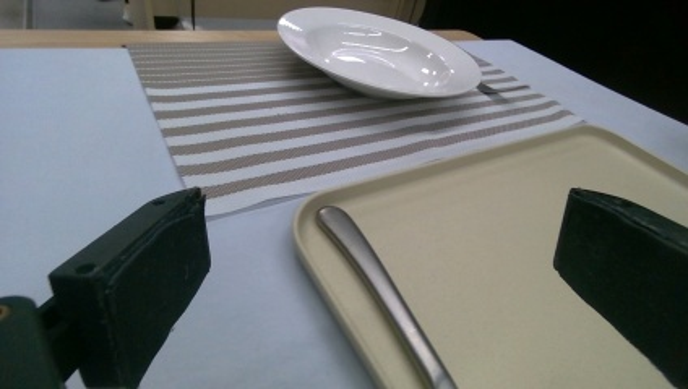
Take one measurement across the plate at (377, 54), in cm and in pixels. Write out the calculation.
Physical span ≈ 19.9 cm
Opposite edges: (278, 31), (478, 81)
Span in pixels = √((478 - 278)² + (81 - 31)²) = 206 px
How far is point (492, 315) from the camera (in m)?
0.182
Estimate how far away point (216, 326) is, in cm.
15.2
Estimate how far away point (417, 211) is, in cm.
23.0
